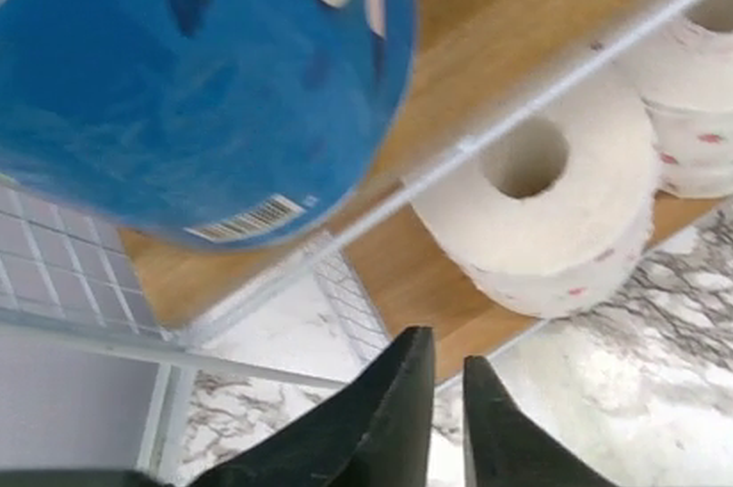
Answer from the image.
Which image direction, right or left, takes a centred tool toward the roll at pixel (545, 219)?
right
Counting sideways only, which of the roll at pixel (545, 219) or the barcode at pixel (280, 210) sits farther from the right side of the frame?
the barcode
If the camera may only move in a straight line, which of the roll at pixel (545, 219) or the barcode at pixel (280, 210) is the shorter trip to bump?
the barcode
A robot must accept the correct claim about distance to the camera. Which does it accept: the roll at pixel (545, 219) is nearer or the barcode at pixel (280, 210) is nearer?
the barcode is nearer
